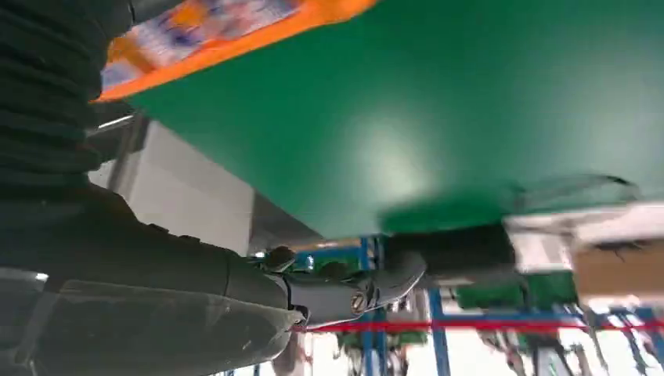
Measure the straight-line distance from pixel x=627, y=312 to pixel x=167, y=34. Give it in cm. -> 238.9
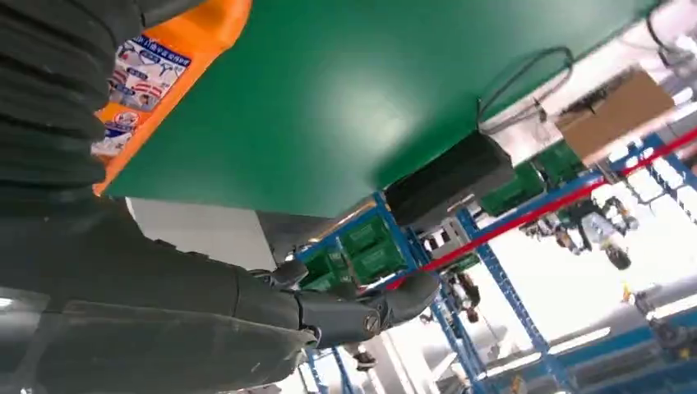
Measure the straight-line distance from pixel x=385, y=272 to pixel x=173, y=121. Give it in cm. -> 169.0
